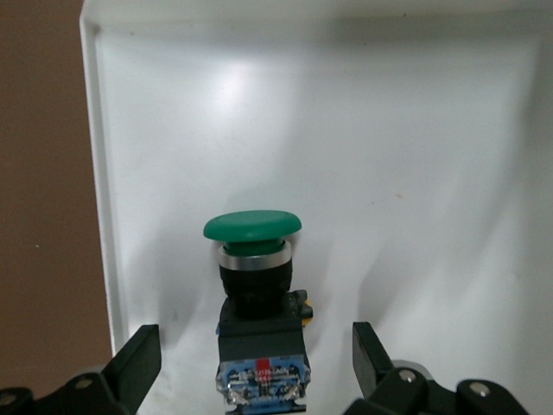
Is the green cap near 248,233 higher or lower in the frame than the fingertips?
higher

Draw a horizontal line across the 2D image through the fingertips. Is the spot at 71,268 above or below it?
above

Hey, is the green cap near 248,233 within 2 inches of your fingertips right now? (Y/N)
N

